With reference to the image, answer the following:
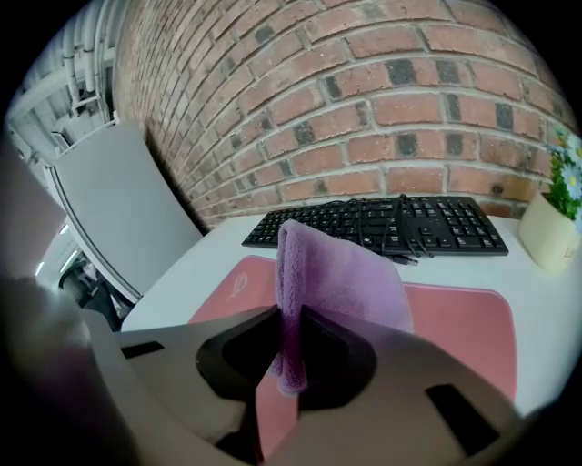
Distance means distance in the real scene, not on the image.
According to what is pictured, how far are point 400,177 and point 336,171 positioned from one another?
0.398 ft

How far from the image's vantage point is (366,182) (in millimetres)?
238

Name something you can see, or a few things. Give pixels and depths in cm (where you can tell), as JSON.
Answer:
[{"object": "keyboard", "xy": [400, 224], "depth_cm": 15.7}, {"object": "brick wall", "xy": [383, 99]}, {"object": "cloth", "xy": [342, 278]}]

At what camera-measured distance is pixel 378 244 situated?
5.99 inches

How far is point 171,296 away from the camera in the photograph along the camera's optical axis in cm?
26.1

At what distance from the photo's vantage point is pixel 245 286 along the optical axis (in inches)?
8.10

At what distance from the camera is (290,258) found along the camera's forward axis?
106 millimetres

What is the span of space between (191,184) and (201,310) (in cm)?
64.1

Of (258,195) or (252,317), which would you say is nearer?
(252,317)

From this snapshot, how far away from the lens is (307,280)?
10.4 centimetres

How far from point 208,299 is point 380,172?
1.260 ft

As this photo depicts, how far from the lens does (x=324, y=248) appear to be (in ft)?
0.37

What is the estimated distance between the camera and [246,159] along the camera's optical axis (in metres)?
0.33

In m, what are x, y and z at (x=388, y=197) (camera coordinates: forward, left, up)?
(0.231, -0.190, 0.080)

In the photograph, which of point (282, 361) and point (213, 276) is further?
point (213, 276)

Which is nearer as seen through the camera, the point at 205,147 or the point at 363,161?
the point at 363,161

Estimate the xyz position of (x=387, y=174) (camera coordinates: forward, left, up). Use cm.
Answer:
(20.6, -17.4, 11.6)

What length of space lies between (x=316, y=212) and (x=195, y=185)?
24.26 inches
